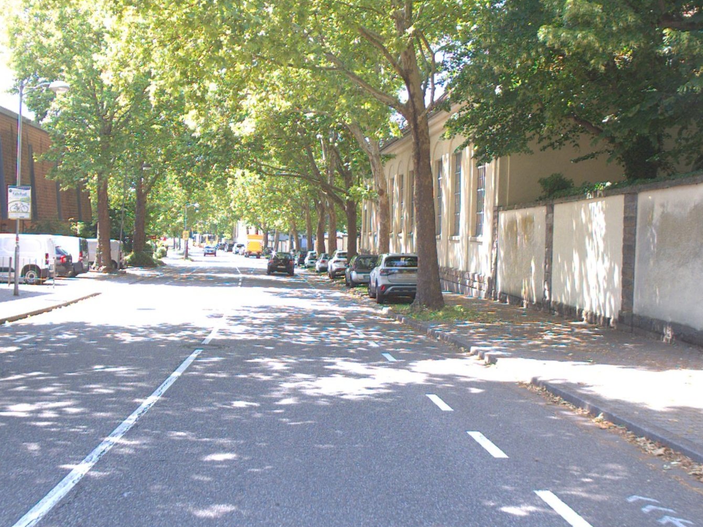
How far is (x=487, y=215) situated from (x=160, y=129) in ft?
64.8

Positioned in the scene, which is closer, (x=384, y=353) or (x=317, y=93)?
(x=384, y=353)

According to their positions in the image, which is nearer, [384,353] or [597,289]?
[384,353]

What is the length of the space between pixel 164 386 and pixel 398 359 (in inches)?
164

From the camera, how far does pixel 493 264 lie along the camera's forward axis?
93.0 feet

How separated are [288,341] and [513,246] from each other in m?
13.1

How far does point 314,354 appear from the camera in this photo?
504 inches

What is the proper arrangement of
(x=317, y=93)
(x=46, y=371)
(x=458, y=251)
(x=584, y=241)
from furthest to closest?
(x=458, y=251)
(x=317, y=93)
(x=584, y=241)
(x=46, y=371)

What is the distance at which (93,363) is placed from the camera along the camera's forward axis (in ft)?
37.1

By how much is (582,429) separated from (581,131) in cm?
2082

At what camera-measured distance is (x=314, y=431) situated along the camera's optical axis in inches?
287

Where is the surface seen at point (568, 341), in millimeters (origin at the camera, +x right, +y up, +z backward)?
(3641, -1260, -14512)

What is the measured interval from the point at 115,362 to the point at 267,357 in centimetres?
219

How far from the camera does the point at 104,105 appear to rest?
45333 millimetres

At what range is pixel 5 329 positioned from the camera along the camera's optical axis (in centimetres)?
1564

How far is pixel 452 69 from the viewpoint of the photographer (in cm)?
2489

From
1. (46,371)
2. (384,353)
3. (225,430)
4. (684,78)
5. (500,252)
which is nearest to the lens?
(225,430)

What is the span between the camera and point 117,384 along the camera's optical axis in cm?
953

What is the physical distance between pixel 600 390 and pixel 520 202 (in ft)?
53.5

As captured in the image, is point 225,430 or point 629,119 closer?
point 225,430

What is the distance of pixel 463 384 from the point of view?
10.3m

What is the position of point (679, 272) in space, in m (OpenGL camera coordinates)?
(5.61, -0.15, -14.85)

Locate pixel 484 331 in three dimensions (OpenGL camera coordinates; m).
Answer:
(2.51, -1.23, -16.16)
